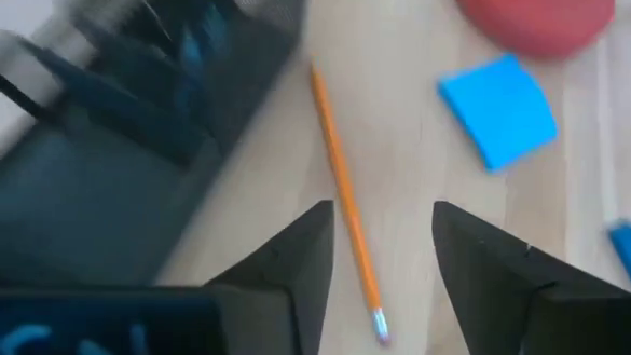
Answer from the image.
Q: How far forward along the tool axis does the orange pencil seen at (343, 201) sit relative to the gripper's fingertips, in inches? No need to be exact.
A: Approx. 4 in
